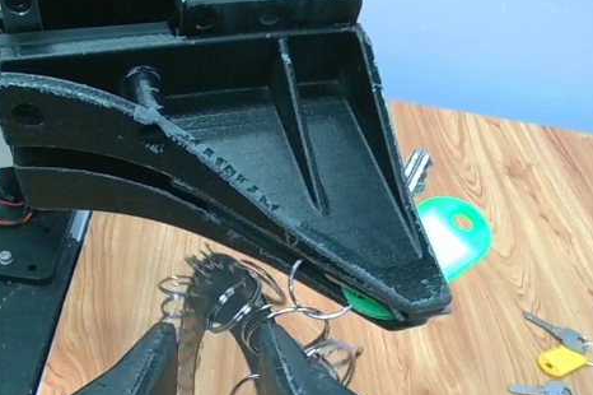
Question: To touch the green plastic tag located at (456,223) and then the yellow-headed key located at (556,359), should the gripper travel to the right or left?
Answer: right

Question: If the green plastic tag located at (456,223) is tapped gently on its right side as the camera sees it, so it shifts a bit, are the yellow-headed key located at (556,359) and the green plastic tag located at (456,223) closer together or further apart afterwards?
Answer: further apart

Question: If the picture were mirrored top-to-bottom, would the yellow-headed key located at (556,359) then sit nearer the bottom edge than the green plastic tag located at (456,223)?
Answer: no

